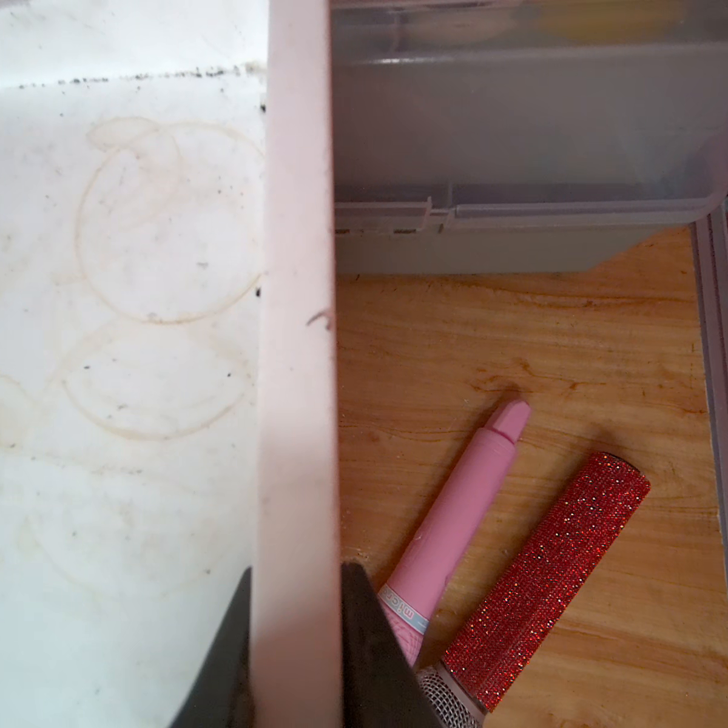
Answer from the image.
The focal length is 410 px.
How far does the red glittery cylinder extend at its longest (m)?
Approx. 0.181 m.

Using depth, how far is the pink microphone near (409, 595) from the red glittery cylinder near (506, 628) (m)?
Approx. 0.065 m.

